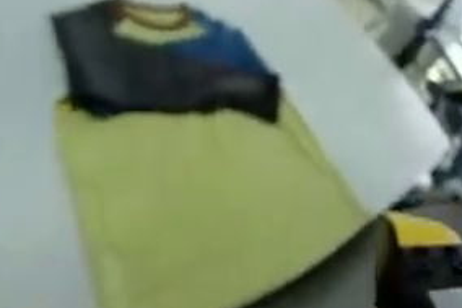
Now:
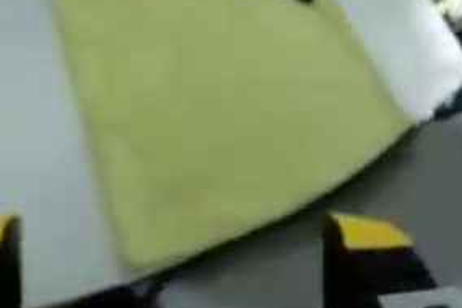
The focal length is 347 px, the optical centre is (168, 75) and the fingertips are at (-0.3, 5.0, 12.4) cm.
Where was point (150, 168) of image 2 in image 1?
[138, 271]
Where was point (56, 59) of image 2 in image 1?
[59, 195]
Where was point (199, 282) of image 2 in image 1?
out of view
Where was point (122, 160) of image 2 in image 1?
[112, 265]
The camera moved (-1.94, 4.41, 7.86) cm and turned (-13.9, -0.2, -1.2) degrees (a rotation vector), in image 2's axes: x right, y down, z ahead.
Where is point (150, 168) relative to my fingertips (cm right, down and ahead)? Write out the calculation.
In image 1: (138, 271)
Lens distortion: too large to triangulate
Estimated depth ≈ 21.3 cm
Right of the camera ≈ -1.2 cm
Down from the camera ≈ 5.9 cm
From the fingertips = (right, down, depth) - fingertips = (-1.2, 5.9, 21.3) - (-0.3, 5.0, 12.4) = (-0.9, 0.9, 8.9) cm
Between the fingers? no
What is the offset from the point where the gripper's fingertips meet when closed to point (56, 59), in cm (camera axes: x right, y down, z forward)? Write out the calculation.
In image 1: (59, 195)
Lens distortion: too large to triangulate
Estimated depth ≈ 22.6 cm
Right of the camera ≈ -7.6 cm
Down from the camera ≈ -1.1 cm
From the fingertips = (right, down, depth) - fingertips = (-7.6, -1.1, 22.6) - (-0.3, 5.0, 12.4) = (-7.3, -6.1, 10.2) cm
Between the fingers? no
